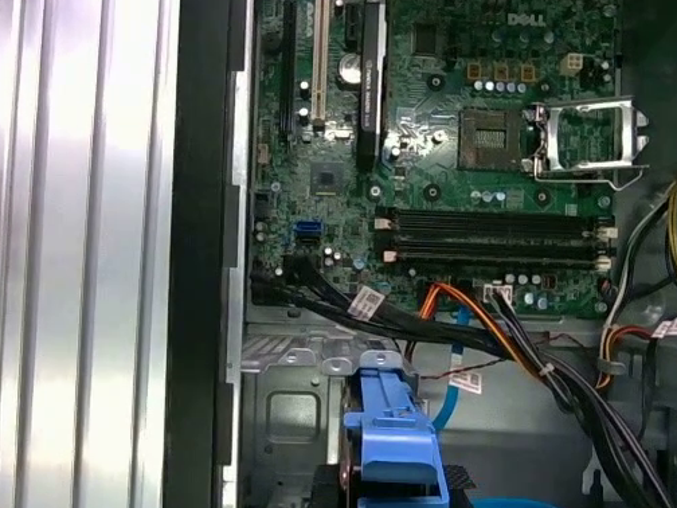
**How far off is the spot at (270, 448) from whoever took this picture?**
~363 millimetres

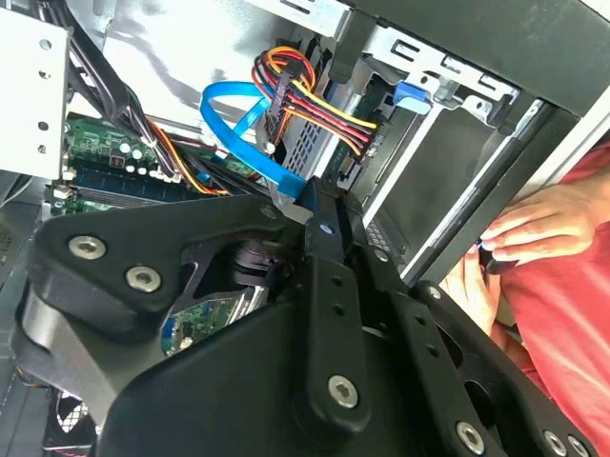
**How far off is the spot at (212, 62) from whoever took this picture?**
~292 millimetres

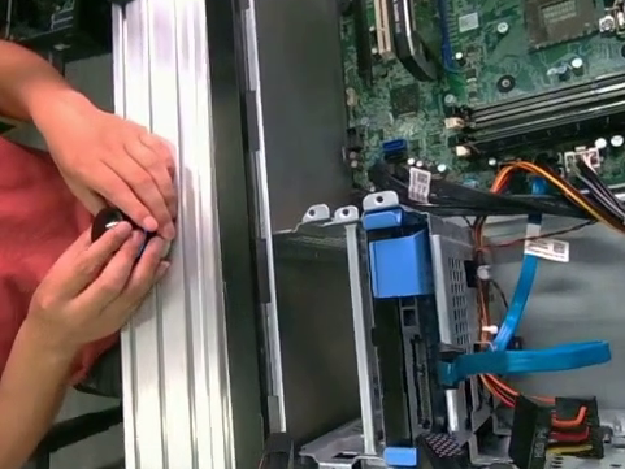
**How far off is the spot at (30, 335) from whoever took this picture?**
~509 millimetres

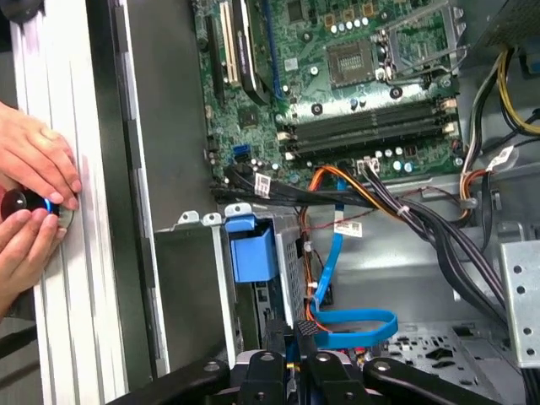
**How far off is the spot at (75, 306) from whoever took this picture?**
~437 millimetres

